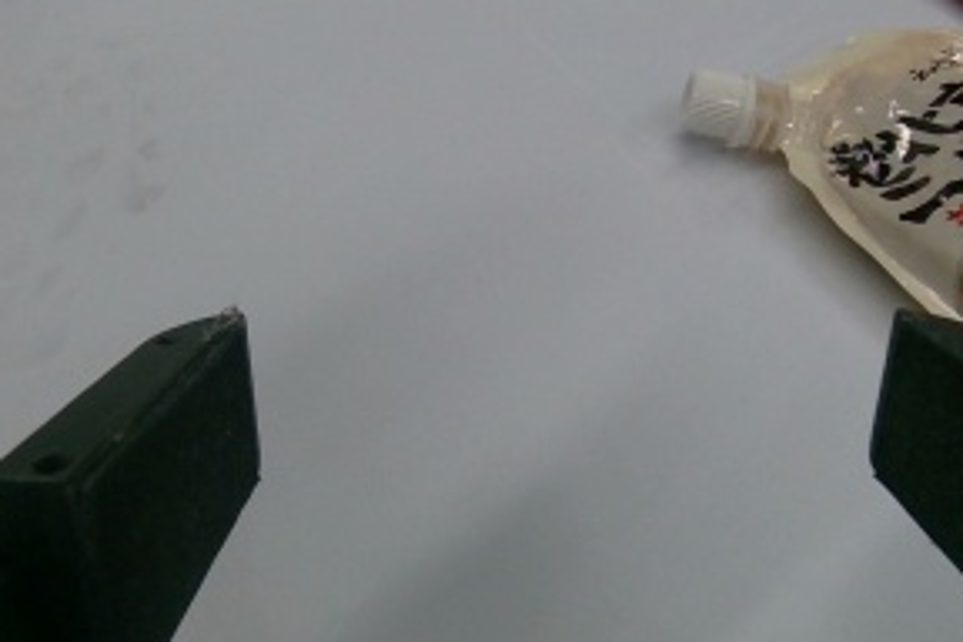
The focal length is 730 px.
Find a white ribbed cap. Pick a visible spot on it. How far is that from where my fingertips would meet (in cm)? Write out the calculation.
Where the fingertips would meet: pixel (547, 352), depth ≈ 11.4 cm
White ribbed cap: pixel (717, 98), depth ≈ 19.7 cm
Forward = object depth - fingertip depth = 19.7 - 11.4 = 8.3 cm
Right of the fingertips ≈ 5.3 cm
Down from the fingertips ≈ -6.3 cm
Straight-line distance = √(forward² + right² + down²) = √(8.3² + 5.3² + (-6.3)²) = 11.7 cm
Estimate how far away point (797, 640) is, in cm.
13.3
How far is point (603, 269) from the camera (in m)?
0.188
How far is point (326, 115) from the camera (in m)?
0.235
